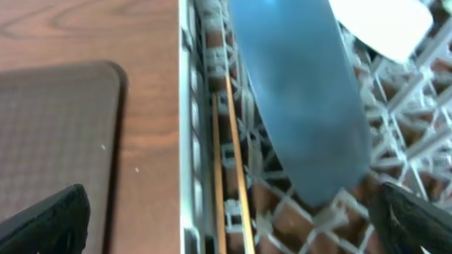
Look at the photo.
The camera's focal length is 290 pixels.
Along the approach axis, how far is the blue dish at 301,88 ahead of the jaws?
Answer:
about 2.5 inches
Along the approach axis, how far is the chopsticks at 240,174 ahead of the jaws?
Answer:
about 6.6 inches
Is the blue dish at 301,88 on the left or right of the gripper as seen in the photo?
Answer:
right
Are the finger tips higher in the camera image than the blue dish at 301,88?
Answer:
no
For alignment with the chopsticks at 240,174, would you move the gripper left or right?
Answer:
right
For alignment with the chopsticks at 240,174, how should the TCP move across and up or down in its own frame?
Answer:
0.5 inches to the right; 4.7 inches down
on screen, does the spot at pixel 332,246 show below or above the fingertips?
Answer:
below
